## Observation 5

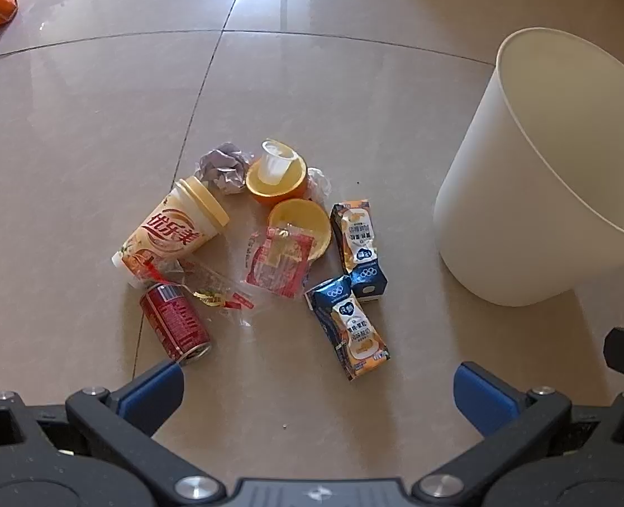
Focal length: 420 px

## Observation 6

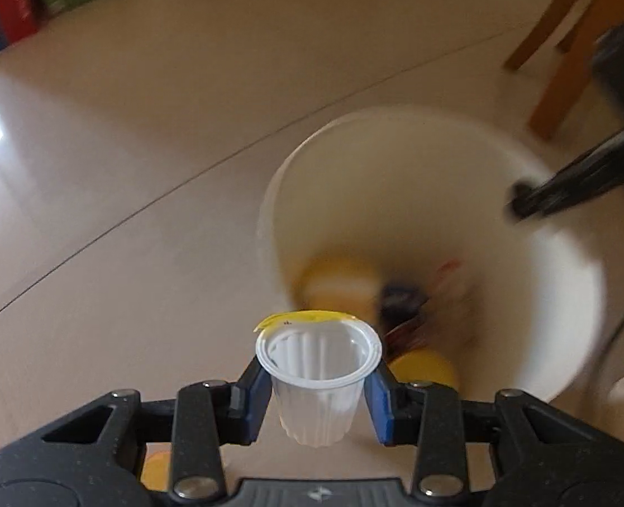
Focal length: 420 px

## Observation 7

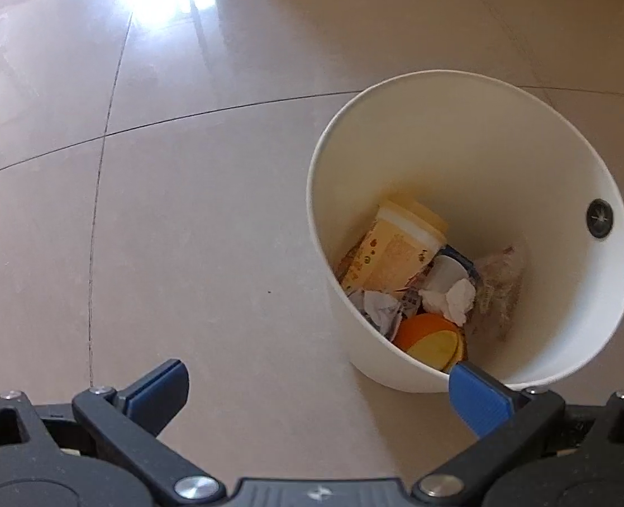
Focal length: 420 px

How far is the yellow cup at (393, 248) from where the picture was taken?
388 mm.
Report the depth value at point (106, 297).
555 mm.
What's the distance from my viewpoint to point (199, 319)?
540 mm.
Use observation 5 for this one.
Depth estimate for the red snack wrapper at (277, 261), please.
471 mm.
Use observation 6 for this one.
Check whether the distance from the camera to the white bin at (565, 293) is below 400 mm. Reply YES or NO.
YES.
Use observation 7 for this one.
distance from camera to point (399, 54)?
706 mm.
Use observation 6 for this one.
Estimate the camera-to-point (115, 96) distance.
706 mm.
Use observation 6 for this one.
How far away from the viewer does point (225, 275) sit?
535 mm.
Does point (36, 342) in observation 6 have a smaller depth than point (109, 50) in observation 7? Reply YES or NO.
YES.
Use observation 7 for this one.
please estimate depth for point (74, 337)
534 mm.
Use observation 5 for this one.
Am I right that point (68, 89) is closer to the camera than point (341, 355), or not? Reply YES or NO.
NO.
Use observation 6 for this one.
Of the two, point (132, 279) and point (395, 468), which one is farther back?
Point (132, 279).
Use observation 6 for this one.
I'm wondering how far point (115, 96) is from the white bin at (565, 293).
790 mm.
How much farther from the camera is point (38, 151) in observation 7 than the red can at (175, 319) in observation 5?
222 mm.
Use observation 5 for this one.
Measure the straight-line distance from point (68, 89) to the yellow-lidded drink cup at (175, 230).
439 mm.
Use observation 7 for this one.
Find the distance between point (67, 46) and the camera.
779 mm.
